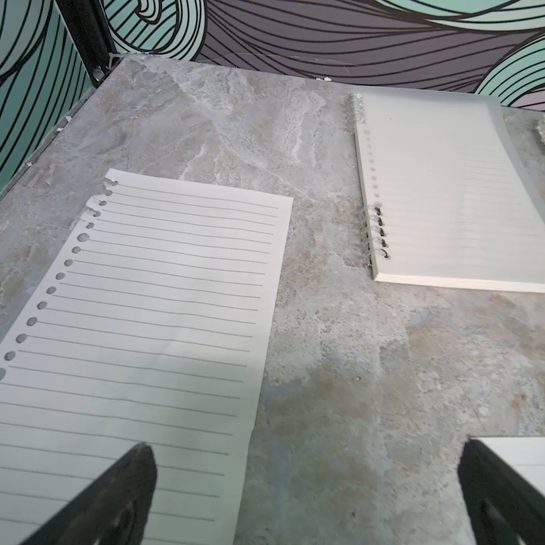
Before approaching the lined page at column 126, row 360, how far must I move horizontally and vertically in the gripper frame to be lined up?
To line the gripper up with the lined page at column 126, row 360 in its own frame, it should move 10.0 cm to the left and 2.7 cm down.
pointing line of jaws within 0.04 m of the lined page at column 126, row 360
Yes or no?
no
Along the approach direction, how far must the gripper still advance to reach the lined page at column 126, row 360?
Projected onto the approach axis, the distance from the fingertips to the lined page at column 126, row 360 comes to 7.0 cm.
